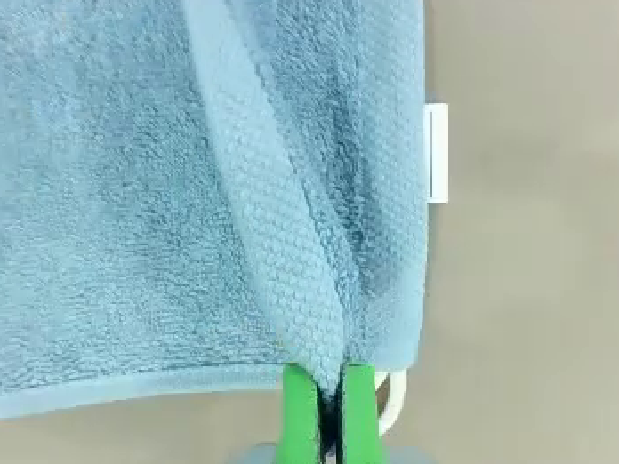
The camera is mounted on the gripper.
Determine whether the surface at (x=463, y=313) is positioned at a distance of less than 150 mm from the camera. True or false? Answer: False
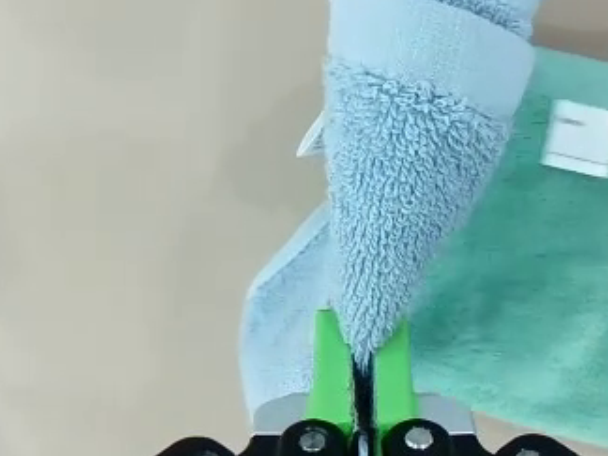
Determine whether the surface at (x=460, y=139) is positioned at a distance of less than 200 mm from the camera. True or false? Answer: True
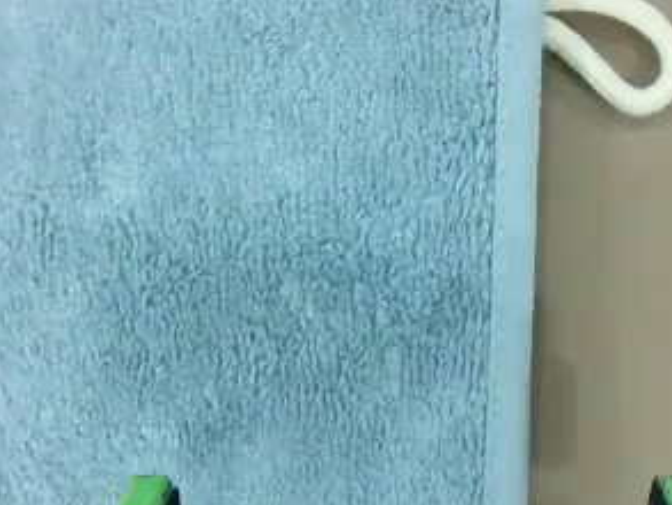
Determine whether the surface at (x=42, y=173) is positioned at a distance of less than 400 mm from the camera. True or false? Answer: True
